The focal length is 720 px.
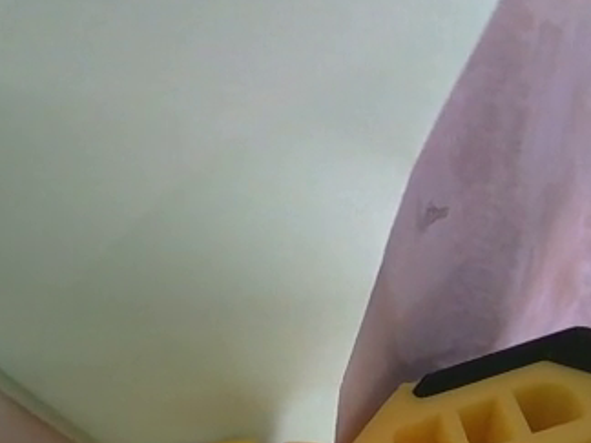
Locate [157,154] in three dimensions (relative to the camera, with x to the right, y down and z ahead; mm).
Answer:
(-17, -8, 86)

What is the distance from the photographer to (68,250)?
77mm

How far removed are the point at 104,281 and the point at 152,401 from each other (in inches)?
0.77

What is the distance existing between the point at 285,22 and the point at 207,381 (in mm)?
52

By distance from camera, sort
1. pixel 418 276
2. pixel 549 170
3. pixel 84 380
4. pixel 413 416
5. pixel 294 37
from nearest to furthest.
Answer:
pixel 84 380 < pixel 294 37 < pixel 413 416 < pixel 418 276 < pixel 549 170

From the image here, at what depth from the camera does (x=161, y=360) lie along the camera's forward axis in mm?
92

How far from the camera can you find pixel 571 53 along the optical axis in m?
0.206

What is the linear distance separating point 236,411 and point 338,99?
0.051m

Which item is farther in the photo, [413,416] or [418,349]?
[418,349]

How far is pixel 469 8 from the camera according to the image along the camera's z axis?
145mm

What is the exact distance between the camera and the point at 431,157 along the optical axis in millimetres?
146

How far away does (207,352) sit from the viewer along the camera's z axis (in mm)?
99

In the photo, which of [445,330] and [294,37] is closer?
[294,37]

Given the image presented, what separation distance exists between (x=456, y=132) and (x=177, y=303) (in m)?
0.083

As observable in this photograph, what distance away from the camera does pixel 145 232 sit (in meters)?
0.086

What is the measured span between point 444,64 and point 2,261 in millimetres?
98

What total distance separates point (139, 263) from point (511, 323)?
0.149 m

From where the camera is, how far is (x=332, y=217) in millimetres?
121

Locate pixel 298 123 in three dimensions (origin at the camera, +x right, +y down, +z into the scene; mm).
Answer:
(0, -15, 108)

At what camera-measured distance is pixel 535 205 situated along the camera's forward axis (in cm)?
20.5

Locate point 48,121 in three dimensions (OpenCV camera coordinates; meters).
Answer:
(-0.025, -0.010, 0.072)

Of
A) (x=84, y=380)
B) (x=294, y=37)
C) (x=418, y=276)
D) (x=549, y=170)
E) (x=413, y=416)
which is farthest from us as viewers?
(x=549, y=170)
